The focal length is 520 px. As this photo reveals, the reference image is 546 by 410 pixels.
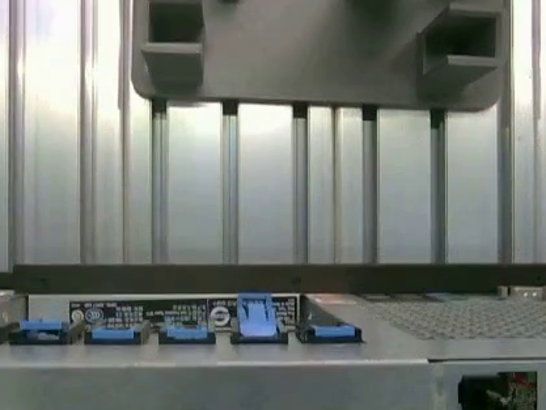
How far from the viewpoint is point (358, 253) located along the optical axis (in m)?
0.296

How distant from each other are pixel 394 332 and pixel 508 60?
221 millimetres

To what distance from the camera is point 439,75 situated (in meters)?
0.281

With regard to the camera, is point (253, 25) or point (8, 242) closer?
point (8, 242)

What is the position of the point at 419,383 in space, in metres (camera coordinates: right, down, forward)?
(0.035, 0.042, 0.122)

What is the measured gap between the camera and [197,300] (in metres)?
0.267

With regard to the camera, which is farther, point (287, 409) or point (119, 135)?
point (119, 135)

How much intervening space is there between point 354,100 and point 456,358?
198mm

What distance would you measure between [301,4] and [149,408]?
247mm

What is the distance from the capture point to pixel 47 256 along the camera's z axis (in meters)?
0.274

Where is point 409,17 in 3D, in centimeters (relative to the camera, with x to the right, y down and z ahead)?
(7.7, -10.6, 30.4)

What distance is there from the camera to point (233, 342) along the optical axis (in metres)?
0.139

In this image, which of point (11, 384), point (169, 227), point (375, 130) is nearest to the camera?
point (11, 384)

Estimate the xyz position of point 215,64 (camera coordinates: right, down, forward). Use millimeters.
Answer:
(-32, -77, 290)

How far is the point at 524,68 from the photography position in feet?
1.038

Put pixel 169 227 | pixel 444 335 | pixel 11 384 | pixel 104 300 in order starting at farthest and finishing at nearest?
pixel 169 227 → pixel 104 300 → pixel 444 335 → pixel 11 384

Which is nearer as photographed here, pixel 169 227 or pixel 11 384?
pixel 11 384

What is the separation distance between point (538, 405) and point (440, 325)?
0.176ft

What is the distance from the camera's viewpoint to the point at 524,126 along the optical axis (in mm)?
314

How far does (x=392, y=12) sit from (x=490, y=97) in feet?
0.246

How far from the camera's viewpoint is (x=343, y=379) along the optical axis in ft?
0.393

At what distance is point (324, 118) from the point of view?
0.301 meters

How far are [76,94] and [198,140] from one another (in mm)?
72
